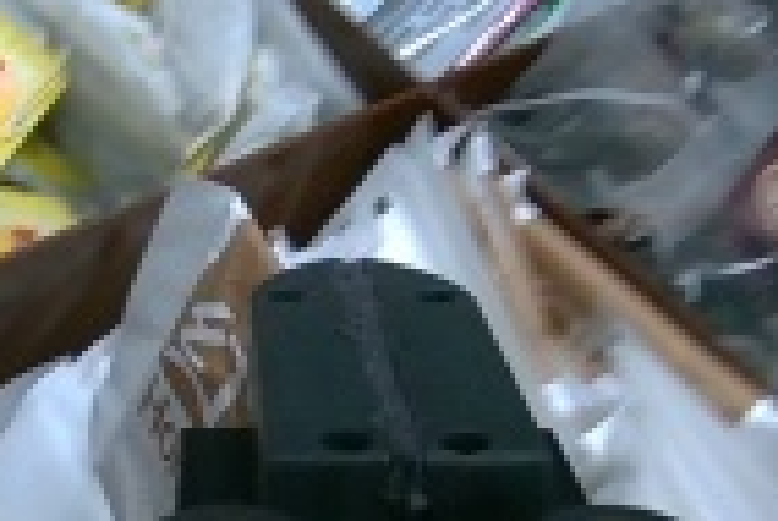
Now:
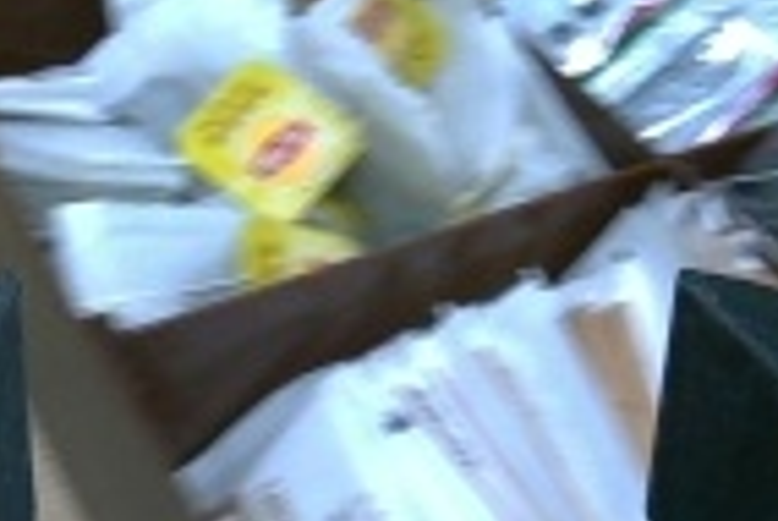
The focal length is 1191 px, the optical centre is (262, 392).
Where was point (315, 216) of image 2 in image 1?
[15, 175]
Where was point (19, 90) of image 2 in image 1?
out of view
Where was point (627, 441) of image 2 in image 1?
hidden
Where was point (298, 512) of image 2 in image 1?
out of view
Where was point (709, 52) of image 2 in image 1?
out of view
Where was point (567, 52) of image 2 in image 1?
out of view
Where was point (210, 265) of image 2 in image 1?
out of view
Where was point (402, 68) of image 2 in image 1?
out of view
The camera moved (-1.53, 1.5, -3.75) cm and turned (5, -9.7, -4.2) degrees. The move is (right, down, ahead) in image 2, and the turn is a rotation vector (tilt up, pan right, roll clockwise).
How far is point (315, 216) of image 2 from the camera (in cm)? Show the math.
Match in image 1: (15, 175)
Lens distortion: small
Without the rotation = (15, 175) rotated by (-5, 9.7, 4.2) degrees = (234, 275)
Shift in x = 234 - 315 = -81 px
Pixels from centre = 234 - 262 = -28 px
Depth = (focal length * move right - pixels from centre * move ahead) / shift = (1191 * (-1.53) - (-28) * (-3.75)) / (-81) = (-1822.23 - 105) / (-81) = -1927.23 / (-81) = 23.8 cm
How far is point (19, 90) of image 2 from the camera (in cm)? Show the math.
Match in image 1: out of view, so can't triangulate
Depth by eye ≈ 24.8 cm
